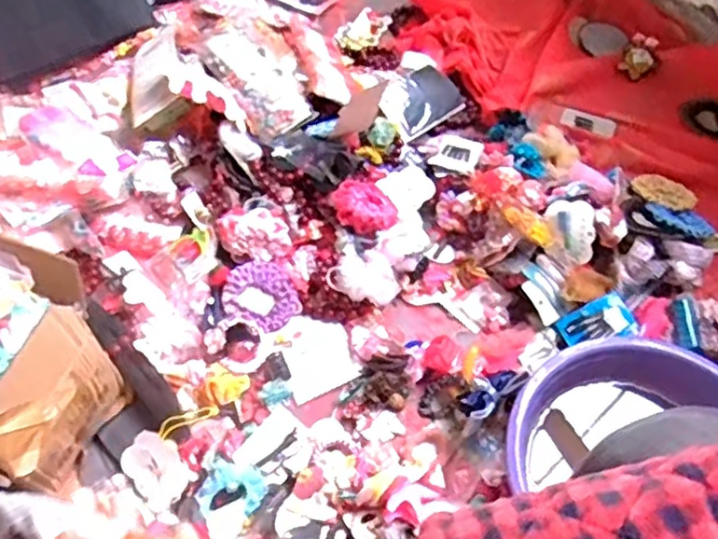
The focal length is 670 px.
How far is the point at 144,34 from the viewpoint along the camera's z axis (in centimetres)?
112.4

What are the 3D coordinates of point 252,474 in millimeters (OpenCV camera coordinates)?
(-118, 226, 737)

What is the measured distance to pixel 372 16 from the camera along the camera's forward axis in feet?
4.154

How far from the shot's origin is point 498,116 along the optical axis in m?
1.101

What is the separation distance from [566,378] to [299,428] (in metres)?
0.321

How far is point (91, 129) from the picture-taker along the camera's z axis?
0.969 m

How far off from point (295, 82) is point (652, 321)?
0.629m

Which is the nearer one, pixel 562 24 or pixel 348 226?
pixel 348 226

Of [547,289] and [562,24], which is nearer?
[547,289]

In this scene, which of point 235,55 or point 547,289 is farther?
point 235,55

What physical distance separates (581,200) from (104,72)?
0.787m

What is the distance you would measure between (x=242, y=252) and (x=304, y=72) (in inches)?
12.18

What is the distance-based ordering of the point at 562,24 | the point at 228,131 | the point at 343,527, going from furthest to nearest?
the point at 562,24 → the point at 228,131 → the point at 343,527

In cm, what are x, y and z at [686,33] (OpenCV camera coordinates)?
(64.3, -46.4, 131.1)

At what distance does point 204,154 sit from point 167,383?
374mm

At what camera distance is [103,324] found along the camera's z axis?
2.709ft

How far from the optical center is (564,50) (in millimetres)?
1229

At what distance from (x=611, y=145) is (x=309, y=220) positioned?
523mm

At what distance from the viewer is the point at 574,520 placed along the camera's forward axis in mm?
269

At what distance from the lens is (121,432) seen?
2.629 feet

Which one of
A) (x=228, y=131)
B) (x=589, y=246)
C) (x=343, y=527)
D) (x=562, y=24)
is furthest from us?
(x=562, y=24)

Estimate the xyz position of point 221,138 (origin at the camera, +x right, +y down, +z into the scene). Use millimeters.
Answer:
(-200, -190, 971)

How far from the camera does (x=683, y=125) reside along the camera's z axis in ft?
3.761
